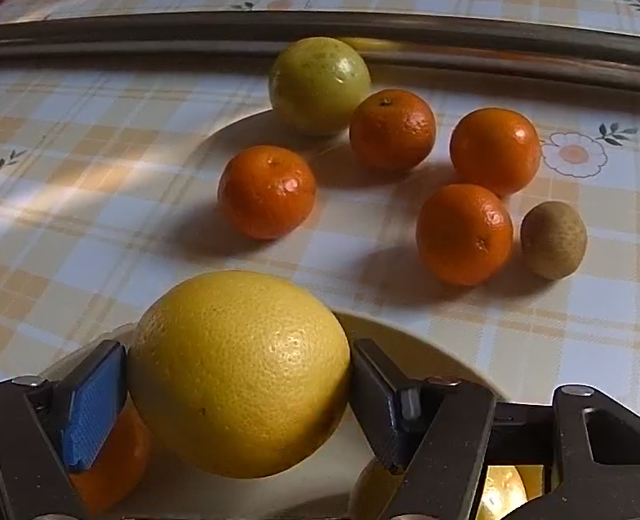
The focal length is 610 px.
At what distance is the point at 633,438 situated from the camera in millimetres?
76

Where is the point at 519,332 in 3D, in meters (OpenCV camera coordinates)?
(0.071, 0.026, 0.208)

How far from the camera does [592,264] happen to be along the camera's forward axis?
0.722 feet

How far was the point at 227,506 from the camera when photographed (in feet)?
0.579

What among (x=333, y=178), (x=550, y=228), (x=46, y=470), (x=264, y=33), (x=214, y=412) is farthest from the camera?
(x=264, y=33)

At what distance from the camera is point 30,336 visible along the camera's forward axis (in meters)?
0.236

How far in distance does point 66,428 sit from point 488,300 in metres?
0.164

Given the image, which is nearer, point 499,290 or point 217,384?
point 217,384

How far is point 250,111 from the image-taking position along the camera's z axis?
12.29 inches

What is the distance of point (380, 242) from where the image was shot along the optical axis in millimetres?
243

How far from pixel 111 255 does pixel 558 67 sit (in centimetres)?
23.1

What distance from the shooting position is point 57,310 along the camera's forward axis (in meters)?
0.244

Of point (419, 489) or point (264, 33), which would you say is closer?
point (419, 489)

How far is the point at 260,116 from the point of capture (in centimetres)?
30.8

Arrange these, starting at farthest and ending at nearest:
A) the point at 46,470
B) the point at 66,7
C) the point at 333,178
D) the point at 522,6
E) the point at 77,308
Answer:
the point at 66,7 > the point at 522,6 > the point at 333,178 > the point at 77,308 > the point at 46,470

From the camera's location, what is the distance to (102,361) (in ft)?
0.390

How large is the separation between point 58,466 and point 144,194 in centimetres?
22.9

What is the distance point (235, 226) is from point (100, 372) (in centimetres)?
13.7

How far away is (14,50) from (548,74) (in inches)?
14.31

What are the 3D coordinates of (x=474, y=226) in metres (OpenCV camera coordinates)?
(0.054, -0.011, 0.206)

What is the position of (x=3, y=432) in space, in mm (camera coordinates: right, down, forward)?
(-42, 24, 72)

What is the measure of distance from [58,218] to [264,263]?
4.52 inches

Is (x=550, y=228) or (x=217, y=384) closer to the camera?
(x=217, y=384)
